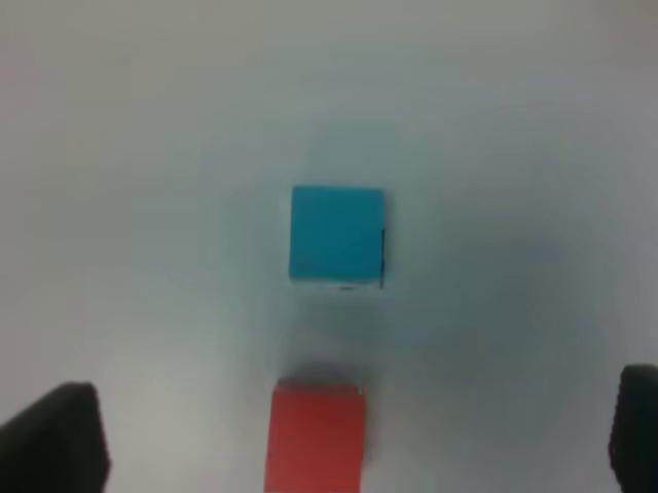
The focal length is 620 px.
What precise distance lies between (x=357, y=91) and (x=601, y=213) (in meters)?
0.141

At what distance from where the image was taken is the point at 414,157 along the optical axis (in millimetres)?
326

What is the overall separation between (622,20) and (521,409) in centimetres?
21.7

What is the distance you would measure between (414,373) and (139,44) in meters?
0.220

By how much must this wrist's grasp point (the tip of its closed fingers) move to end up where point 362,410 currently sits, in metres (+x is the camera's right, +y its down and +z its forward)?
(0.011, 0.040, 0.148)

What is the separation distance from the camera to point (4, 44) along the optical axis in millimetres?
326

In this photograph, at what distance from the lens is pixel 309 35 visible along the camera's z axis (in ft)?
1.100

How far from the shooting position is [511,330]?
0.312m

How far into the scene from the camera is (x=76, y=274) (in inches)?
12.06

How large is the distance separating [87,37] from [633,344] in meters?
0.319

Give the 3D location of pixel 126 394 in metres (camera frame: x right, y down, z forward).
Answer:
(-0.097, 0.070, 0.298)

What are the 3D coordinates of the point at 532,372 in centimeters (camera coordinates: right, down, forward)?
(9.8, 6.1, 30.9)

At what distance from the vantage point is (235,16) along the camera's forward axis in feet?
1.099

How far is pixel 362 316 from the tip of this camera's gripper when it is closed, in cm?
19.1

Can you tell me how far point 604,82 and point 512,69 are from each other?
49 millimetres

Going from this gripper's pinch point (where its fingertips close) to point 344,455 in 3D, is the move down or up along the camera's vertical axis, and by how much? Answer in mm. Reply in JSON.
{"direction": "down", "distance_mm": 58}

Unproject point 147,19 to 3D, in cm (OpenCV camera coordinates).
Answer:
(-9.7, -12.0, 33.2)

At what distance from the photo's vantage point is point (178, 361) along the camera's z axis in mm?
302

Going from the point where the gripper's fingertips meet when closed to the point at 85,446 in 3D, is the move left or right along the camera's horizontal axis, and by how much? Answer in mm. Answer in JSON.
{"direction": "left", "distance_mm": 46}

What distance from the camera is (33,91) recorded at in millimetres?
322

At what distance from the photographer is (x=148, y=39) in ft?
1.083

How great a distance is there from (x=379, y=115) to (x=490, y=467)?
18.4 cm
